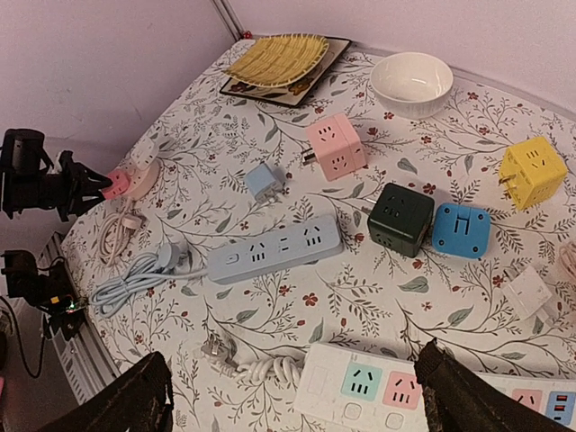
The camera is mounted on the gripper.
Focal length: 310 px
Question: If the camera were level and pointing due north, would the white bowl seen at (410, 83) be toward the west or east?
Answer: East

Question: Counting pixel columns from the left edge, does the blue cube socket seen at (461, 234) come after the middle column?
Answer: Yes

Question: If you covered the half of the photo that doesn't show the blue cube socket, which half would stay visible, left or right?
Answer: Right

